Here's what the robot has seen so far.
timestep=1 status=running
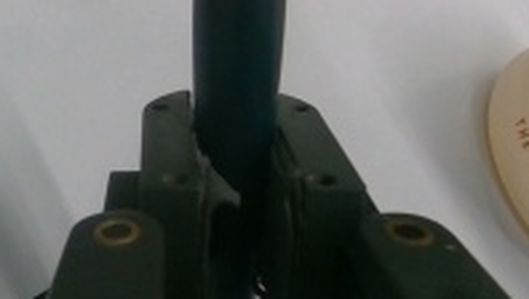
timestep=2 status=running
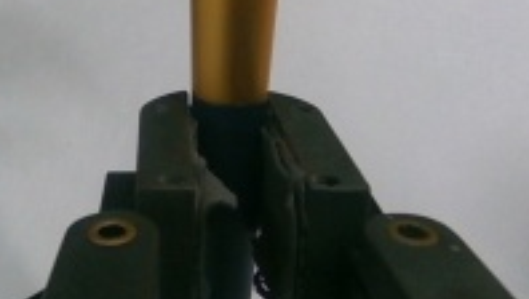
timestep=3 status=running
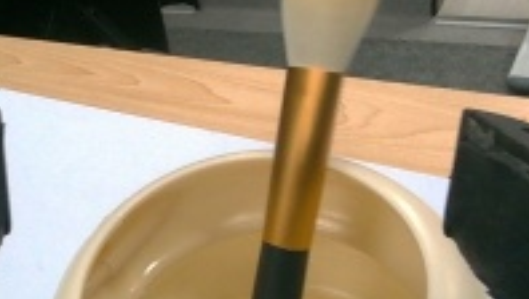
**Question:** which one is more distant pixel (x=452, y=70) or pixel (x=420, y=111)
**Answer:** Pixel (x=452, y=70) sits farther back.

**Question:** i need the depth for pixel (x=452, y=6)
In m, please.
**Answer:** The camera is 1.655 meters from pixel (x=452, y=6).

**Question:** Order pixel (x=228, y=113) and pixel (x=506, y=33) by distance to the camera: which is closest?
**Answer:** Pixel (x=228, y=113), I think.

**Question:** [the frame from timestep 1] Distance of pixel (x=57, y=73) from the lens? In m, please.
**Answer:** 0.155 meters, roughly.

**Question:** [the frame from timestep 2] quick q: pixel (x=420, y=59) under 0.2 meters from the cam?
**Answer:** No.

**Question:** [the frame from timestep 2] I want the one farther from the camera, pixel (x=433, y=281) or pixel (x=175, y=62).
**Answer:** Looks like pixel (x=175, y=62).

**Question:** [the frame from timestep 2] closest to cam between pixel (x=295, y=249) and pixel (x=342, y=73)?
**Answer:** Pixel (x=295, y=249) is nearer the lens.

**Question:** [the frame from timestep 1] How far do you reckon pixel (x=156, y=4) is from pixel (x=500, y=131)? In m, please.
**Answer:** It comes to 0.139 meters.

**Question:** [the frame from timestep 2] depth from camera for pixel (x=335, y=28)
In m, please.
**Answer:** 0.349 meters or so.

